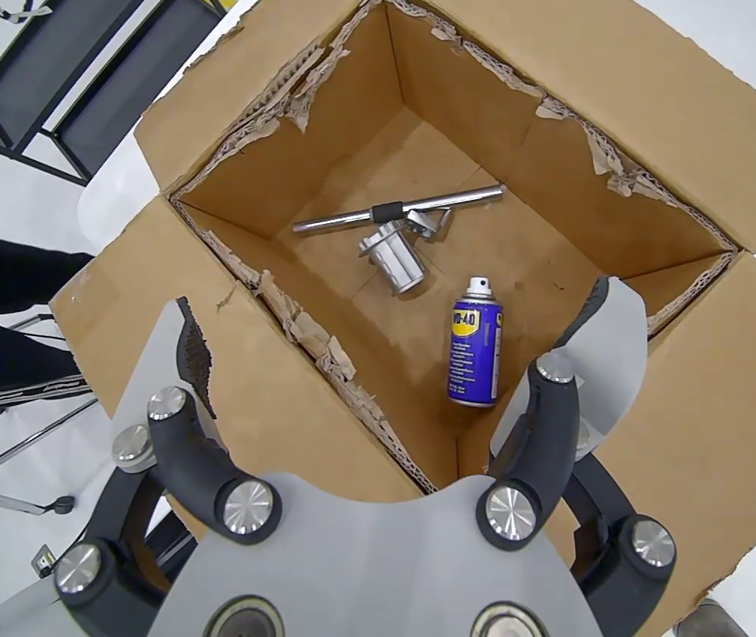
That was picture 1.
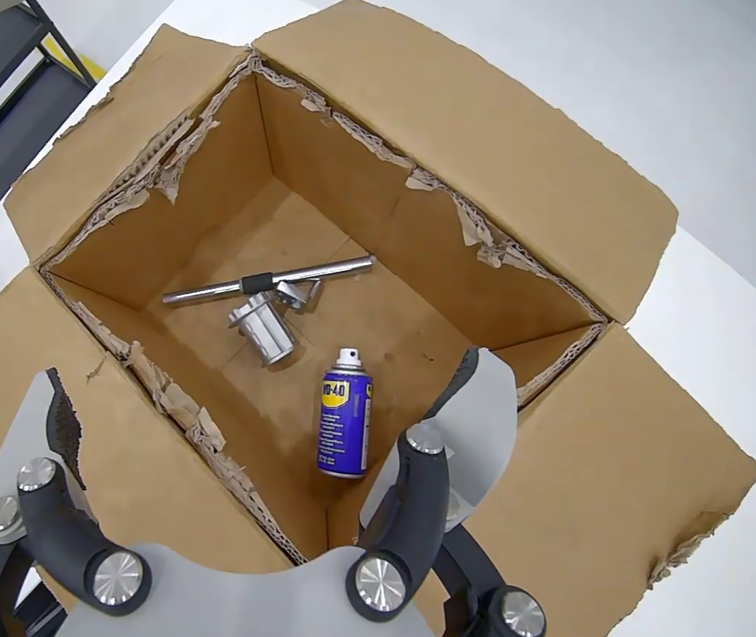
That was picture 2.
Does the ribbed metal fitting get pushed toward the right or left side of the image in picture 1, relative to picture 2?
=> Right
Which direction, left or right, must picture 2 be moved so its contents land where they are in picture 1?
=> Right
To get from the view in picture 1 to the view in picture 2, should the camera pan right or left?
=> Right
